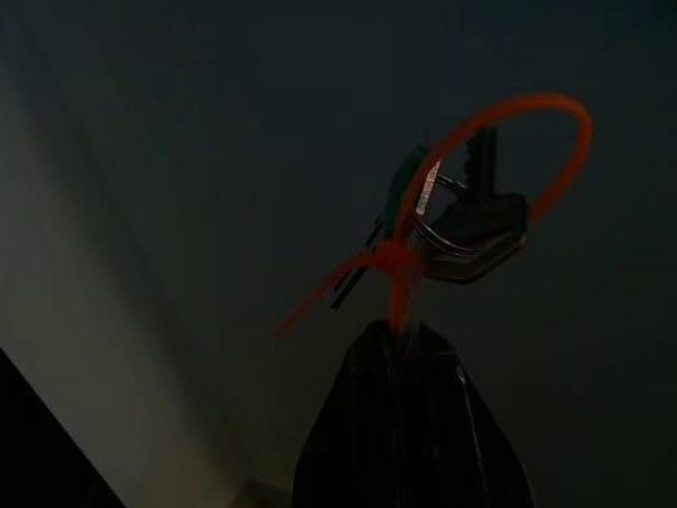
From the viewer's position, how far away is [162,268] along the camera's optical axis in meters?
0.747

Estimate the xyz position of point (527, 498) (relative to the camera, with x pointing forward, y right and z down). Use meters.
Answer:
(0.067, 0.023, 0.030)

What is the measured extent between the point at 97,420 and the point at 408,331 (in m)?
0.782

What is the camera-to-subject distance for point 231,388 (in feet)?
2.720

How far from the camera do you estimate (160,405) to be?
0.830 metres

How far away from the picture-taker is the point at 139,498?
32.57 inches

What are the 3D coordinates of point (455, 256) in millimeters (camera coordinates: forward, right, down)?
(106, 22, 1)

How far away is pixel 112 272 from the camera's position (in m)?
0.759

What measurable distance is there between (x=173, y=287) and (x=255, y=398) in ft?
0.655

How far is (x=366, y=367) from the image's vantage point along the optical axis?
8.9 cm

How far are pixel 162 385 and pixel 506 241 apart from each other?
0.803m

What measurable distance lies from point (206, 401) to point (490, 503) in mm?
877

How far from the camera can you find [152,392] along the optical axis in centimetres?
81.8

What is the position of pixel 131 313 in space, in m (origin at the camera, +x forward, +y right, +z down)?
(0.782, -0.286, 0.083)

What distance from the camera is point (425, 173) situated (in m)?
0.104

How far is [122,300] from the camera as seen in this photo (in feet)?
2.535
